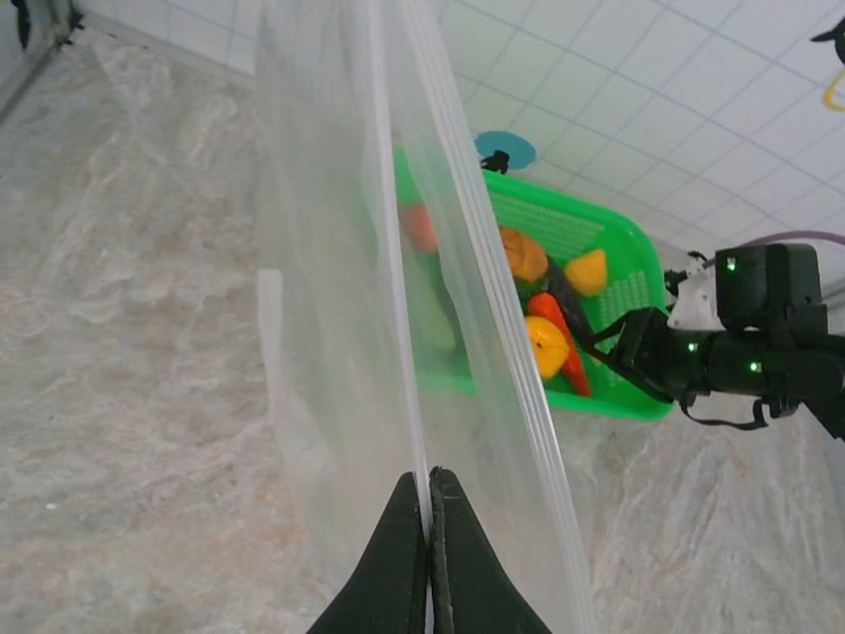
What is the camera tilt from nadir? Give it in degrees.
~32 deg

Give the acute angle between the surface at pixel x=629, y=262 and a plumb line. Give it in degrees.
~14 deg

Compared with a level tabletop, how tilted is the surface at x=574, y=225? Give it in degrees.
~77 deg

